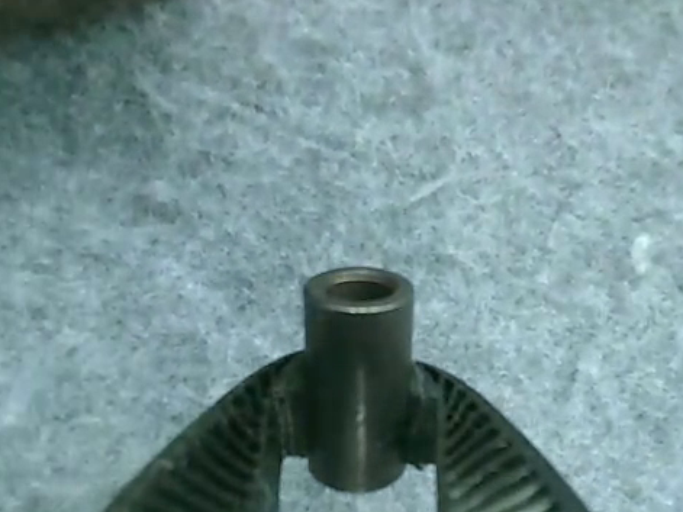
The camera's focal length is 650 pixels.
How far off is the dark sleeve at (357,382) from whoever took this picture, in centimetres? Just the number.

10.6

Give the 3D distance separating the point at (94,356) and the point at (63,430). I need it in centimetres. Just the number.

1.8

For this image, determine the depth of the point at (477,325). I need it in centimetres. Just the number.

15.4

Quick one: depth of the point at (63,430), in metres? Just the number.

0.152

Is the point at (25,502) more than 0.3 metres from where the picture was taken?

no

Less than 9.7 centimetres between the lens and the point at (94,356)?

no

